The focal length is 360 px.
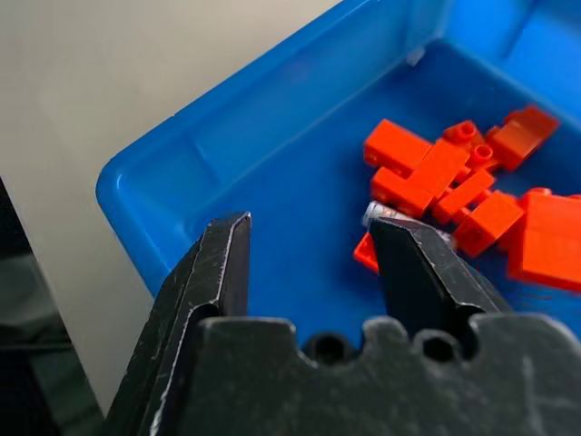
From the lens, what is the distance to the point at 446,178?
0.176 metres

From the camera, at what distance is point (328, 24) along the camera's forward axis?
0.559 ft

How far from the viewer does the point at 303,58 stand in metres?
0.173

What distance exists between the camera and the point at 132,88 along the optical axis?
257mm

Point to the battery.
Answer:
(379, 212)

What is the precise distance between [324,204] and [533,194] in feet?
0.316

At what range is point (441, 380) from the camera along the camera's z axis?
5.2cm

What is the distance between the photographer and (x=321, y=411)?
0.049 m

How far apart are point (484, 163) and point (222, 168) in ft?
0.446

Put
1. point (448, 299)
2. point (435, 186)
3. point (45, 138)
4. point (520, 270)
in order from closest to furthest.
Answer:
point (448, 299) < point (520, 270) < point (435, 186) < point (45, 138)

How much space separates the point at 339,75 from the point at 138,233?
135mm

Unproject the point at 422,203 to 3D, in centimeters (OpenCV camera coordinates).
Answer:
(6.6, -0.7, 17.3)

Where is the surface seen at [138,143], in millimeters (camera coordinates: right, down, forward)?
(-66, -33, 159)

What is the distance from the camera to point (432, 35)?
21.8 centimetres

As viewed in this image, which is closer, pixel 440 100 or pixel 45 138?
pixel 440 100

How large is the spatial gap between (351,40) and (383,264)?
0.128 metres

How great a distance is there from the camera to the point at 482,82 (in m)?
0.209

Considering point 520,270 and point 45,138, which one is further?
point 45,138
